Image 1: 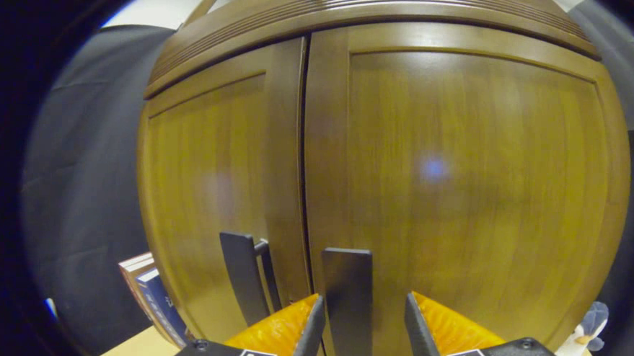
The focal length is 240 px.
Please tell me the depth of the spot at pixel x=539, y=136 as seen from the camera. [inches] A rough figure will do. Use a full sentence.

Seen from the camera, the spot at pixel x=539, y=136 lies at a depth of 4 in.

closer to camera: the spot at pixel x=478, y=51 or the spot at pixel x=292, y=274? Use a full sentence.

From the camera's viewpoint, the closer of the spot at pixel x=478, y=51 and the spot at pixel x=292, y=274 is the spot at pixel x=478, y=51.

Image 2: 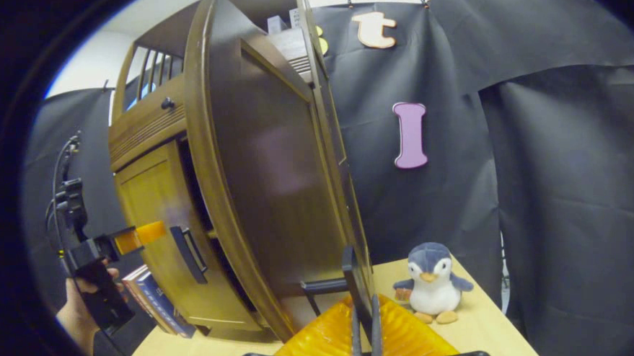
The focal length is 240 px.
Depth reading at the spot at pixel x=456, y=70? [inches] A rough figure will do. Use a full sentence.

The range from the camera to the spot at pixel x=456, y=70 is 31 in.

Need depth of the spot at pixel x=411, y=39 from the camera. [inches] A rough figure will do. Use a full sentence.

Looking through the camera, the spot at pixel x=411, y=39 is about 33 in away.

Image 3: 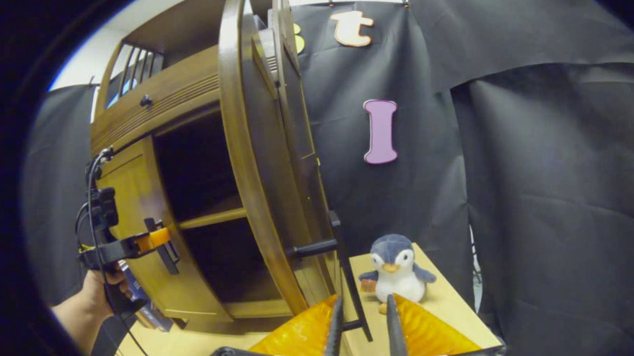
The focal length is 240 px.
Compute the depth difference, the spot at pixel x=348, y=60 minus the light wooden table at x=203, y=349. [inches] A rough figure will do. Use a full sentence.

The range offset of the spot at pixel x=348, y=60 beyond the light wooden table at x=203, y=349 is 20 in.

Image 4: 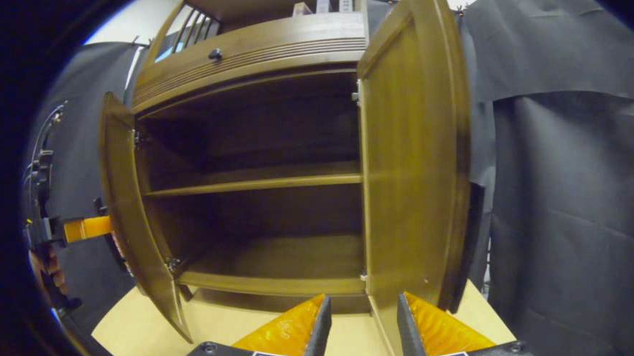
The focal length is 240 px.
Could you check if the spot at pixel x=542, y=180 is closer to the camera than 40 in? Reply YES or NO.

YES

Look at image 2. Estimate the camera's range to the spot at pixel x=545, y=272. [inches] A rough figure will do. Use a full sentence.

The spot at pixel x=545, y=272 is at a depth of 16 in.

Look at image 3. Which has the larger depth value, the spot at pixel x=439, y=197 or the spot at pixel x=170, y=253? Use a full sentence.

Ranking the spot at pixel x=439, y=197 and the spot at pixel x=170, y=253 by depth, the farther comes out as the spot at pixel x=439, y=197.

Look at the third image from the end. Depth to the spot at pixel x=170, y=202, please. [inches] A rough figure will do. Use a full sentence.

The distance from the camera to the spot at pixel x=170, y=202 is 16 in.

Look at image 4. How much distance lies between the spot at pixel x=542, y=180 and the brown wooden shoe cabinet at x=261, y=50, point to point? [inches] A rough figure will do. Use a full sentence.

The distance from the spot at pixel x=542, y=180 to the brown wooden shoe cabinet at x=261, y=50 is 33 in.

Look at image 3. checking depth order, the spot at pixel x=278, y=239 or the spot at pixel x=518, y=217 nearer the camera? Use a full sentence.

Of the spot at pixel x=278, y=239 and the spot at pixel x=518, y=217, the one in front from the camera's view is the spot at pixel x=278, y=239.

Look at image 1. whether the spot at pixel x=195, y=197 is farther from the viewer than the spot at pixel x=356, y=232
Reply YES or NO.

YES

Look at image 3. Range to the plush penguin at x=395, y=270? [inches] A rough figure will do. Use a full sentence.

Looking through the camera, the plush penguin at x=395, y=270 is about 17 in away.

